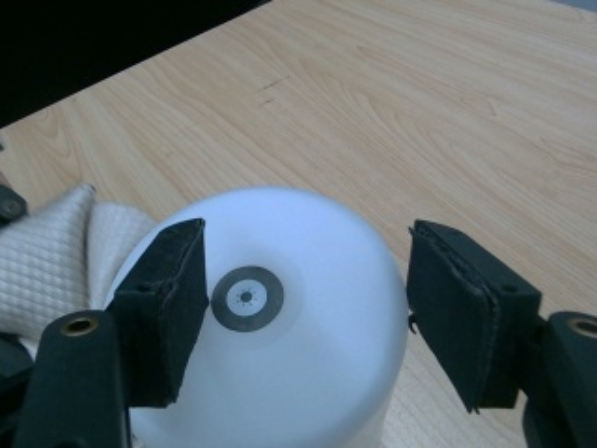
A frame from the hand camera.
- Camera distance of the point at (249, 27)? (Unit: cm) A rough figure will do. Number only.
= 46
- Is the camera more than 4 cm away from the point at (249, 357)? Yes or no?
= yes
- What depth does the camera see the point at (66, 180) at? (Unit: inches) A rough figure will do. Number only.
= 13
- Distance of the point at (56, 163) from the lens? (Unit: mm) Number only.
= 344
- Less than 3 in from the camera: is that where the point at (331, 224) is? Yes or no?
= no
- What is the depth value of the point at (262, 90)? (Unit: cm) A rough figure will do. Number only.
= 38
